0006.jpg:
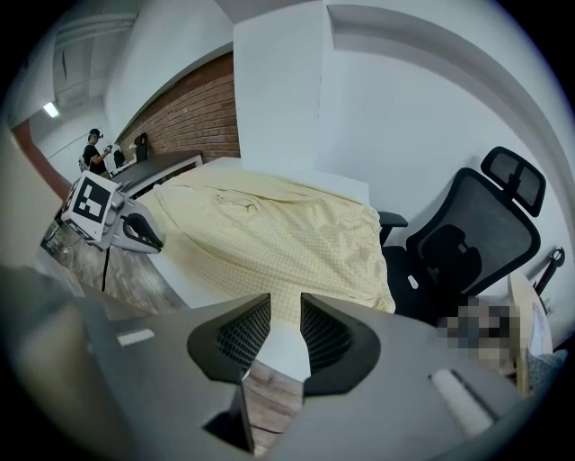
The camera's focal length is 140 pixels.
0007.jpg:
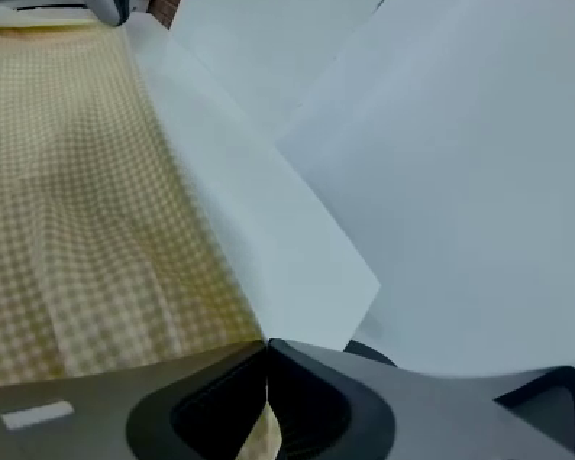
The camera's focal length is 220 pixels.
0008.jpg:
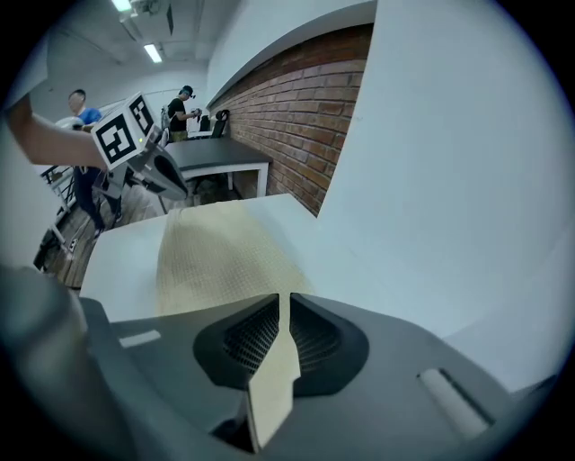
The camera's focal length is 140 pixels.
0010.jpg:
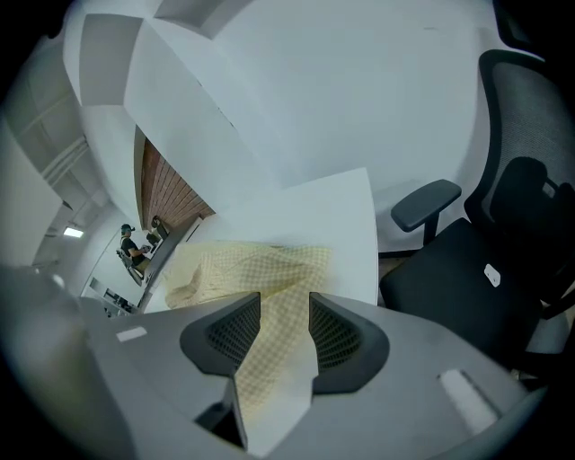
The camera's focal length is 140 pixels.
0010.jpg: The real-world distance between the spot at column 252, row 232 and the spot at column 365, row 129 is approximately 45 cm.
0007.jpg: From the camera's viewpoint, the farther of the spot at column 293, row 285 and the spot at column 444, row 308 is the spot at column 444, row 308.
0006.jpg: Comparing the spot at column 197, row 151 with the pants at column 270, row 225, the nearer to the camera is the pants at column 270, row 225.
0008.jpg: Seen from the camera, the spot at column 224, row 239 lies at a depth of 27 cm.
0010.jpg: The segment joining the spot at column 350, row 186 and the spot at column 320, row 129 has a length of 28 cm.
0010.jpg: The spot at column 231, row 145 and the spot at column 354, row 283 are 40 cm apart.
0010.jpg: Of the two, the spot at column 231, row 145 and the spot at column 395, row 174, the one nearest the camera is the spot at column 231, row 145.
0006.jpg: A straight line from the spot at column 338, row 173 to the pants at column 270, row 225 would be 61 cm long.
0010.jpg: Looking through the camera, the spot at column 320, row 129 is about 38 cm away.
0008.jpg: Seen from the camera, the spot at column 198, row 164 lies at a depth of 65 cm.
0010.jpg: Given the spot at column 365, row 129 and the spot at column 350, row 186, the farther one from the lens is the spot at column 365, row 129.
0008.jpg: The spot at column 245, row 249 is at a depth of 26 cm.
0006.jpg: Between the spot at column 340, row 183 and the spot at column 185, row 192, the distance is 55 cm.
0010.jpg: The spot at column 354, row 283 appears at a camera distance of 13 cm.
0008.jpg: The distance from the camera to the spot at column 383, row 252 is 23 cm.
